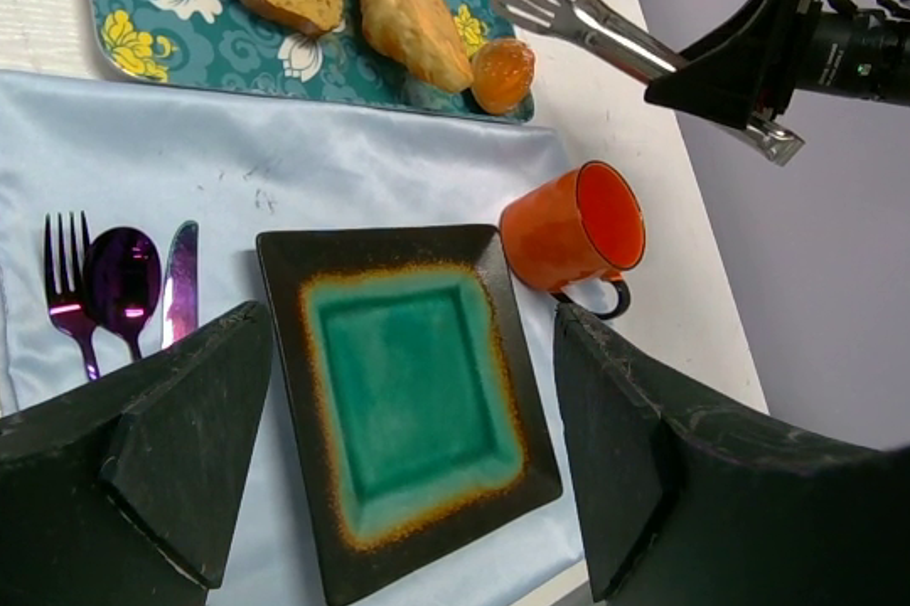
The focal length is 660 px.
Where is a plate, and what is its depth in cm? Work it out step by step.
Pixel: (425, 451)
Opposite edges: (382, 229), (445, 553)
Span in the image = √((445 − 382)² + (553 − 229)²) = 330 px
True span ≈ 20.8 cm
Distance from the camera = focal length × true span / span in the image = 660 × 20.8 / 330 = 41.6 cm
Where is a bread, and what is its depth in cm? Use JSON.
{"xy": [406, 17], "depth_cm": 46.3}
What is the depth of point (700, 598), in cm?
7.2
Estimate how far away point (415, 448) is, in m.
0.423
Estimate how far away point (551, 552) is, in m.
0.483
